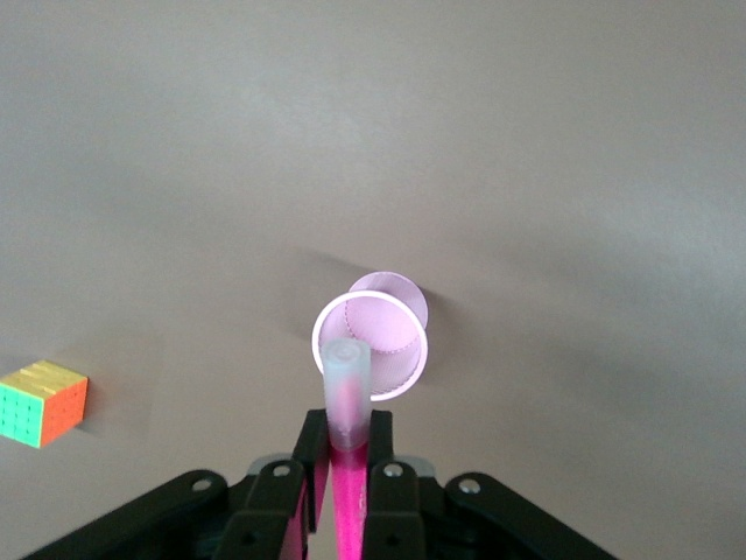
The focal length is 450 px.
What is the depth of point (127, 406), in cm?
50.8
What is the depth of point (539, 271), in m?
0.403
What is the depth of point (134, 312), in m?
0.479
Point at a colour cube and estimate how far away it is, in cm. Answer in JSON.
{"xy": [44, 404], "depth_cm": 45.6}
